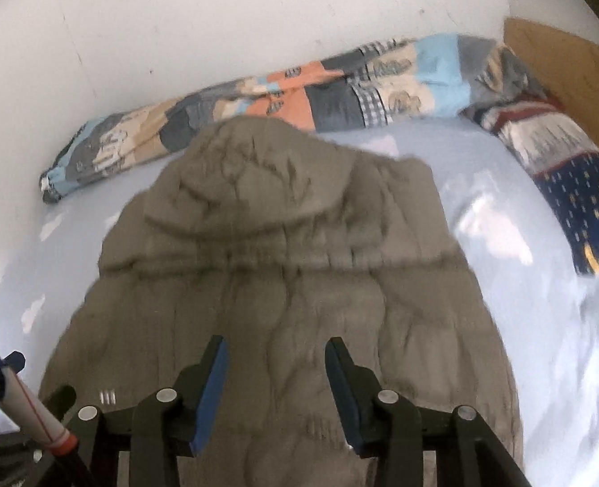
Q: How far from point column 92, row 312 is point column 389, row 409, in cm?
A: About 38 cm.
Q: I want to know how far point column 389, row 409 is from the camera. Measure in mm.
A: 65 mm, roughly.
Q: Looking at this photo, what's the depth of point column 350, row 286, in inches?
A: Estimated at 10 in.
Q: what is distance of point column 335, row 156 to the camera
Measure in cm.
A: Looks like 33 cm.
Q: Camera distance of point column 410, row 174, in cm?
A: I'd estimate 35 cm.
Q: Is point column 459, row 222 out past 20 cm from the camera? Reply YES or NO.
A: YES
